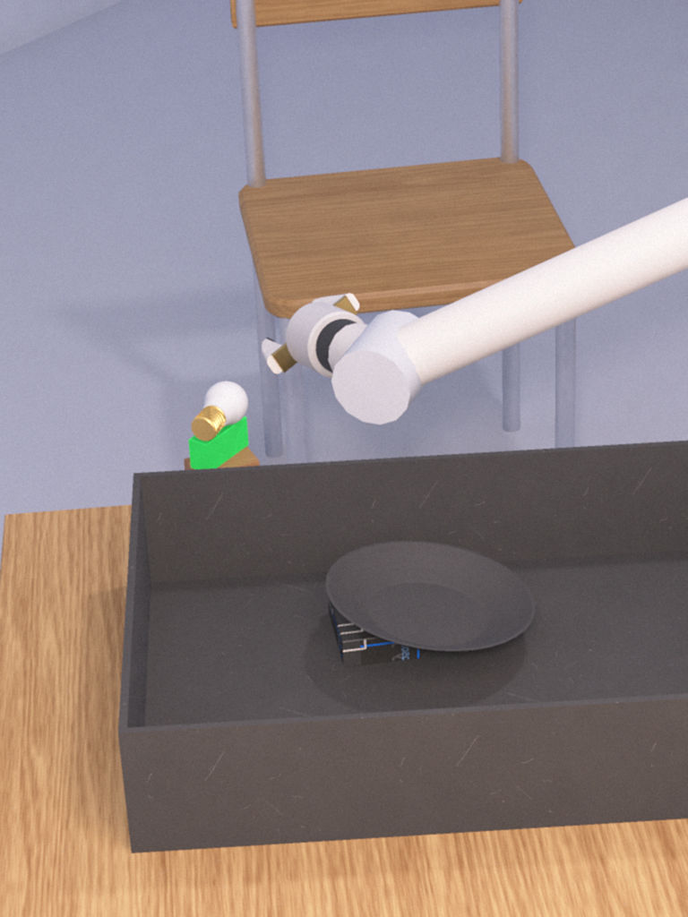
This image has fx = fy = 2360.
Distance from the plate at <430, 595> to the point at <577, 274>?
=> 0.3 metres
Has the plate at <430, 595> got more than 1 metre of space between it and the camera? Return a boolean.
=> true
Between the point at <257, 577> and the point at <241, 689>, what's the distance?
=> 0.2 metres
what is distance between the point at <461, 372> and the bulb at <219, 409>
=> 1.7 metres
